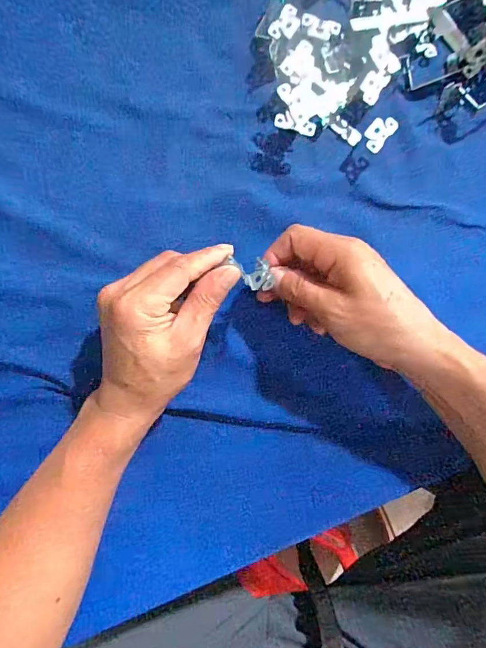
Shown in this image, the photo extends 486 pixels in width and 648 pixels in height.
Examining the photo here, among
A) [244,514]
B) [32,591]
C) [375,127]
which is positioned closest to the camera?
[32,591]

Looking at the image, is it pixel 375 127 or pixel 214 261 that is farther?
pixel 375 127

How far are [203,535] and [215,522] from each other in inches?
0.60

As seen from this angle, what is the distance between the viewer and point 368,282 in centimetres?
27.8

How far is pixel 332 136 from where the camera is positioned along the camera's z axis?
14.97 inches

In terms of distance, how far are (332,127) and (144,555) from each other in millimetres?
409

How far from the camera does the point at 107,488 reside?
11.68 inches

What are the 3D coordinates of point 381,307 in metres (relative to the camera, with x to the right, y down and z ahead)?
(0.091, -0.011, 0.278)

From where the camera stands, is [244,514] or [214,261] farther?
[244,514]

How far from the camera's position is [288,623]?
452 millimetres

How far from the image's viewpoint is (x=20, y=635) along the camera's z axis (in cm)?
26.5

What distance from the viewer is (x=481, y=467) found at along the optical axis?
328 mm

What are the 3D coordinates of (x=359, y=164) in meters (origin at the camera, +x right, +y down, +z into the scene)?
(0.105, -0.143, 0.382)

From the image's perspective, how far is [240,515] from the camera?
38.9cm

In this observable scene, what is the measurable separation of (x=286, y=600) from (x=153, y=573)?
0.204 m

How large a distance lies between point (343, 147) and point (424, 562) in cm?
43.5

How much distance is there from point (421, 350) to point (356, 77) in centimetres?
25.3

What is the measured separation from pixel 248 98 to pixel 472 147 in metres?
0.215

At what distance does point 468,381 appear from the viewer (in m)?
0.279

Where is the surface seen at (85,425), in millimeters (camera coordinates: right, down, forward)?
(-109, 71, 292)

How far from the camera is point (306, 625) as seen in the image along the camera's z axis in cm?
44.4

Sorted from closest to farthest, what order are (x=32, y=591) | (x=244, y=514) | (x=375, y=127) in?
1. (x=32, y=591)
2. (x=375, y=127)
3. (x=244, y=514)
